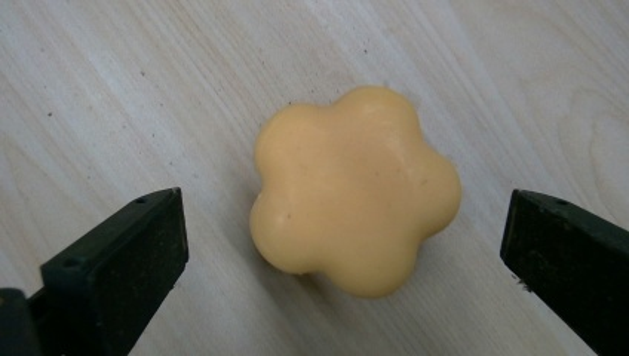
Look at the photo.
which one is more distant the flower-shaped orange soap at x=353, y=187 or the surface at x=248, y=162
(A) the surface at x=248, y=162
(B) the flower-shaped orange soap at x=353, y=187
(A) the surface at x=248, y=162
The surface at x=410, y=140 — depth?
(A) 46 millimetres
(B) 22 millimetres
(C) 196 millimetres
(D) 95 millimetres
(D) 95 millimetres
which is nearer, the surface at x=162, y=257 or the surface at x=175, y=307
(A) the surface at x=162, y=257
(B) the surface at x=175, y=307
(A) the surface at x=162, y=257
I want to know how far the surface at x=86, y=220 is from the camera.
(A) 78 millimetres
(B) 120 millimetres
(B) 120 millimetres
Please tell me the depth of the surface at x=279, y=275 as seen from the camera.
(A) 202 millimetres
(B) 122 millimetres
(B) 122 millimetres
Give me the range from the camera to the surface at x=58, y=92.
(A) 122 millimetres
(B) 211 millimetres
(A) 122 millimetres
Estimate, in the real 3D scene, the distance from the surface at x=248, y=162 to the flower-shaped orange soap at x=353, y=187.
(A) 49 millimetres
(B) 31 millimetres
(A) 49 millimetres
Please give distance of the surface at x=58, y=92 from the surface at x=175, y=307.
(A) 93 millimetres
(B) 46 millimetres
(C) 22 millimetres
(A) 93 millimetres
